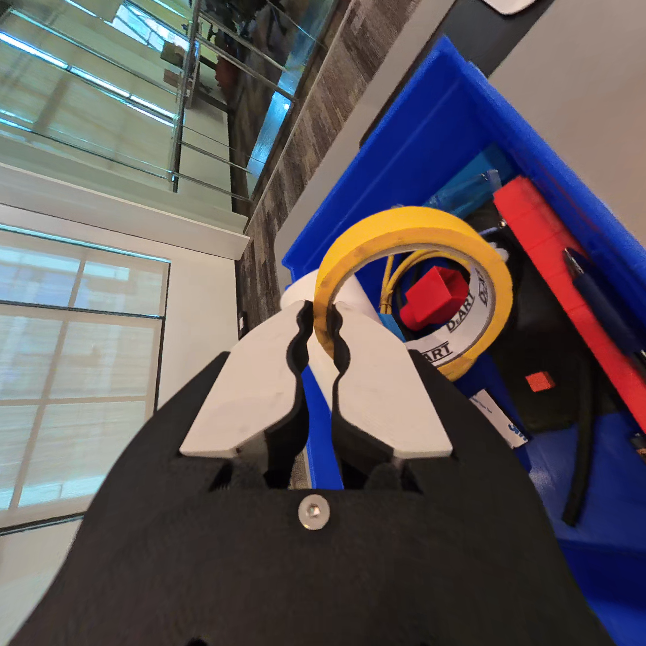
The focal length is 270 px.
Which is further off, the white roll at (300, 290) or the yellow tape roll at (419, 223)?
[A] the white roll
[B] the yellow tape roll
A
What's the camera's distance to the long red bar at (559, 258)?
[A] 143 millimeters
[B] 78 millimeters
A
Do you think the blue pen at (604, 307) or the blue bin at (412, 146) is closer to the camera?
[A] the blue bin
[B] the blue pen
B
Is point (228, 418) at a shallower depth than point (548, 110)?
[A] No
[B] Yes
B
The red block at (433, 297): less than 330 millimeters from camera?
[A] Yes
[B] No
A
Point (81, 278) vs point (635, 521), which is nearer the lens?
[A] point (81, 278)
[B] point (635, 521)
B
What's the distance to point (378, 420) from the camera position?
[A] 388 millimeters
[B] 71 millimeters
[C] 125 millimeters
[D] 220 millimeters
B
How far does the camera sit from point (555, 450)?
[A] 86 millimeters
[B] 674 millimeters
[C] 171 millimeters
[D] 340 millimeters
C
